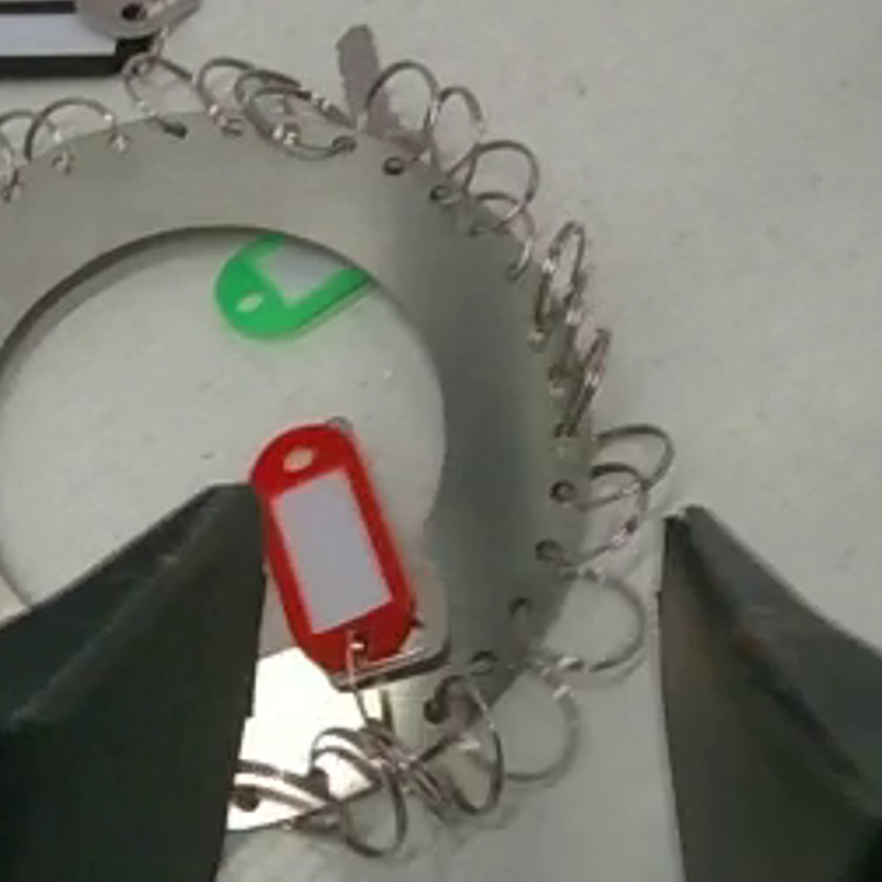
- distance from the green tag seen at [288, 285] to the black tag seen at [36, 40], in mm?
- 84mm.
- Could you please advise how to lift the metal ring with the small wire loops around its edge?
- Grip the flat rim, avoiding the loops.
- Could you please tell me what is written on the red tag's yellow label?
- The label is white and blank.
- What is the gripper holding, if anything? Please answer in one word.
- Nothing
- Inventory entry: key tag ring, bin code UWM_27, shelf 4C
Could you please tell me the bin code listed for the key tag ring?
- UWM_27
